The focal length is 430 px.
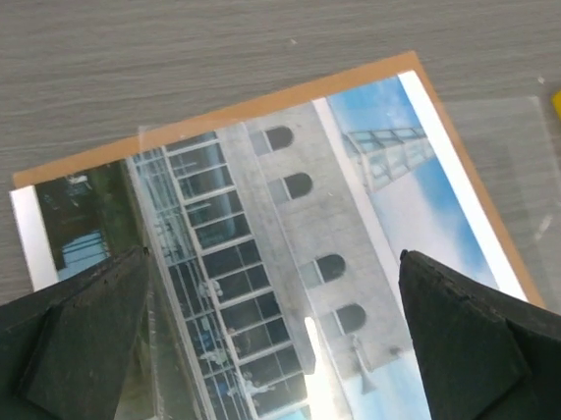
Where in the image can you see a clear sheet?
(541, 212)

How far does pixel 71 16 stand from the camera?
311 millimetres

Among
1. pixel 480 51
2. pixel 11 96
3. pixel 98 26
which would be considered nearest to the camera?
pixel 11 96

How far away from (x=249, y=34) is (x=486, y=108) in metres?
0.191

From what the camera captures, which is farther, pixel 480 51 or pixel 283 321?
pixel 480 51

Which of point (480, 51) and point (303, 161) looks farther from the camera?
point (480, 51)

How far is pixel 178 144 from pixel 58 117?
8.5 centimetres

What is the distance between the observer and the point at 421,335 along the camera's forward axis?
0.415 feet

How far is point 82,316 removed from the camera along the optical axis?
100 mm

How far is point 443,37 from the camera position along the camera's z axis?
0.337 m

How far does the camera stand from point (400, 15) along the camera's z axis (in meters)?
0.338

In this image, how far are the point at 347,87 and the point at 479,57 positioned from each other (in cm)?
11.5

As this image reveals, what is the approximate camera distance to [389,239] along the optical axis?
0.291m

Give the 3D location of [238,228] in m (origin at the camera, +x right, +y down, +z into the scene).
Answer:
(-0.028, 0.012, 0.282)

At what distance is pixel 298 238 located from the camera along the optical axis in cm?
28.4

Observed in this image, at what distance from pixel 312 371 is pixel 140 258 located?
0.530 feet

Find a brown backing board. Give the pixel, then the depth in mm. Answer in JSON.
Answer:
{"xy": [207, 119], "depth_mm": 297}

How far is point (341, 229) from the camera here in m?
0.289

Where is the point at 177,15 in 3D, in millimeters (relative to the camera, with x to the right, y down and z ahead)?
(-78, -148, 320)
